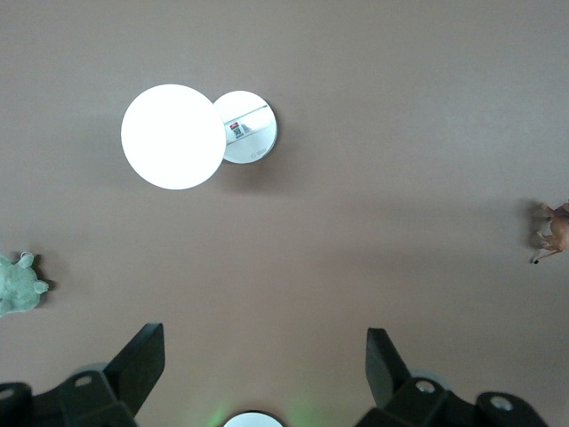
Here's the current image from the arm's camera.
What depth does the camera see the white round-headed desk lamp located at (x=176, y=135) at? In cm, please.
The depth is 39.0 centimeters.
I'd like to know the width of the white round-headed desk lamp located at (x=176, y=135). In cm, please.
Looks like 10.3 centimeters.
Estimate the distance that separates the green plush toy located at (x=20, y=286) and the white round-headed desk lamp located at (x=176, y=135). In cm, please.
approx 49.2 centimeters
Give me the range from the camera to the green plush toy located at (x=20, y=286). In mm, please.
Approximately 631 millimeters.
